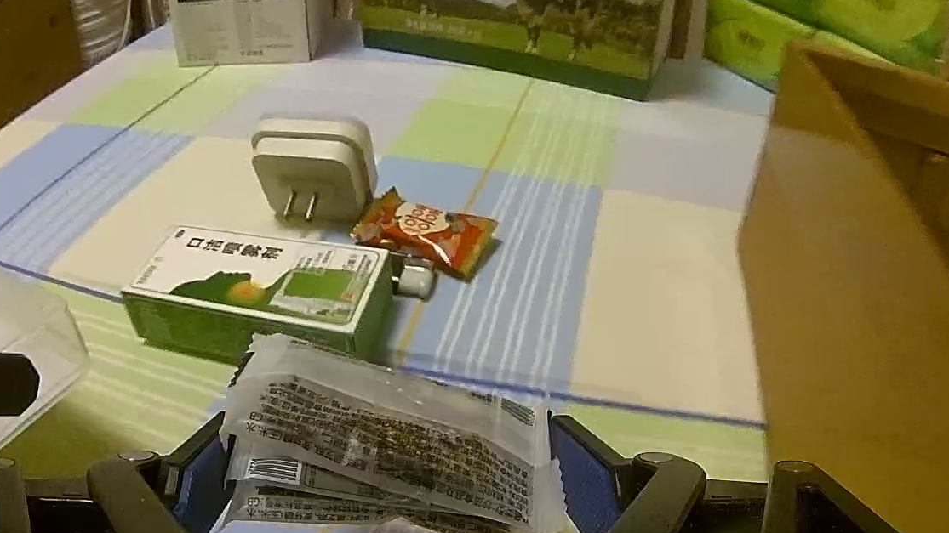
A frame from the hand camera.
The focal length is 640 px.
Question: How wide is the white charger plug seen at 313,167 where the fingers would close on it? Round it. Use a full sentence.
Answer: The width of the white charger plug seen at 313,167 is 6 cm.

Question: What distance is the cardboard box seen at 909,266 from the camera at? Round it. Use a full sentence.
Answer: Along the camera's viewing axis, the cardboard box seen at 909,266 is 13 cm out.

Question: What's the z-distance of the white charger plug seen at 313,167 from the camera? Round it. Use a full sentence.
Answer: From the viewpoint of this photo, the white charger plug seen at 313,167 is 32 cm away.

